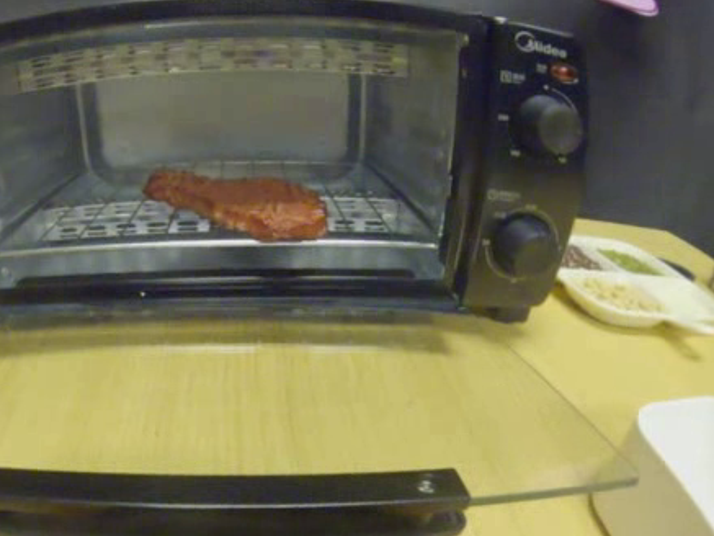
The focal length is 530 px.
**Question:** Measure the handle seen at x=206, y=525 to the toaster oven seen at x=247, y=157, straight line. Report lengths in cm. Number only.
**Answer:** 39.0

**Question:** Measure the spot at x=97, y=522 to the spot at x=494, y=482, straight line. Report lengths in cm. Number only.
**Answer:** 15.0

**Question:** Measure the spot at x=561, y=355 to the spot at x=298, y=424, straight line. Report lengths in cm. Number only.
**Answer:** 17.0

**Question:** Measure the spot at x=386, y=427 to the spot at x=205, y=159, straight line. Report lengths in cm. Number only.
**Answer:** 32.1

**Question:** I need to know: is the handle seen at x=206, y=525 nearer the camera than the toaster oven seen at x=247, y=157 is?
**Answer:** yes

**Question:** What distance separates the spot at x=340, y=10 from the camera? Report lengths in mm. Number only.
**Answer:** 220

